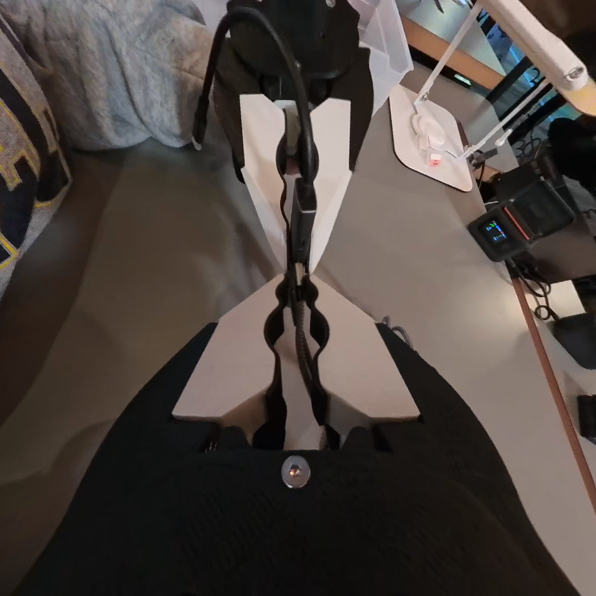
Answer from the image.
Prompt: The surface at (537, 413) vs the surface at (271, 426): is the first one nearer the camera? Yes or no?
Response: No.

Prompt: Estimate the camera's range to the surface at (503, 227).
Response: About 0.361 metres.

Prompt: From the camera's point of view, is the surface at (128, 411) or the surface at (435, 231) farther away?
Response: The surface at (435, 231).

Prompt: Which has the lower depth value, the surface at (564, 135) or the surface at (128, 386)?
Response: The surface at (128, 386).

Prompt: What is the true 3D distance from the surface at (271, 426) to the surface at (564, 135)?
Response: About 2.717 metres.

